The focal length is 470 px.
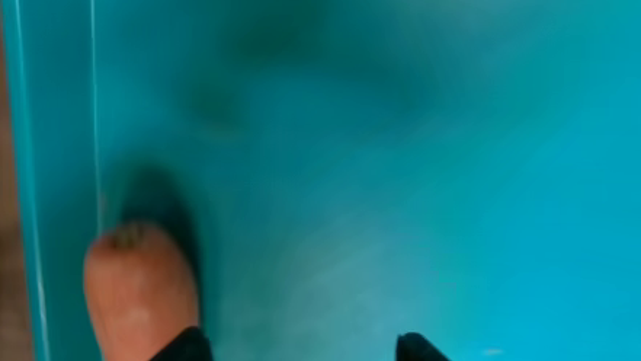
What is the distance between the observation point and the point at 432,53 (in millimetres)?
125

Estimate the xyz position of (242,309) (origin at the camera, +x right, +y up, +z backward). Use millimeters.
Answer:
(-26, -43, -155)

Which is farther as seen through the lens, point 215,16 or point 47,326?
point 47,326

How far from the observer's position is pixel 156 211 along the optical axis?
145 millimetres

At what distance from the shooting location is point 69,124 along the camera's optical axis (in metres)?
0.131

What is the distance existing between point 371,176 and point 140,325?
75 mm

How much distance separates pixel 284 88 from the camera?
0.131 meters

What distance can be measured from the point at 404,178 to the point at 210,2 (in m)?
0.072

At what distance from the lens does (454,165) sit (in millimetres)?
134

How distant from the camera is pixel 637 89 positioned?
124 mm

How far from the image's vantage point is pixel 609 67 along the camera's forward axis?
0.122 m

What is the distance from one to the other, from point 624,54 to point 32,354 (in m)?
0.210

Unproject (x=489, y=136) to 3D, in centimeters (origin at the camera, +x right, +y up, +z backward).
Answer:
(4.6, 1.2, -13.0)

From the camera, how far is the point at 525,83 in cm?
12.5

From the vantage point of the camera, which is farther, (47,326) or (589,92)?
(47,326)

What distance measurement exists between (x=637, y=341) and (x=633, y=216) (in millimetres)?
44

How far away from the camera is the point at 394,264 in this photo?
0.146m

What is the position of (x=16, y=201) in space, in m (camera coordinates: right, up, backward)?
(-0.096, -0.007, -0.145)

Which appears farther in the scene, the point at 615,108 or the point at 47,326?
the point at 47,326

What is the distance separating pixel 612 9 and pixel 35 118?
15.1cm

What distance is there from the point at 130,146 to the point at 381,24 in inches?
3.14
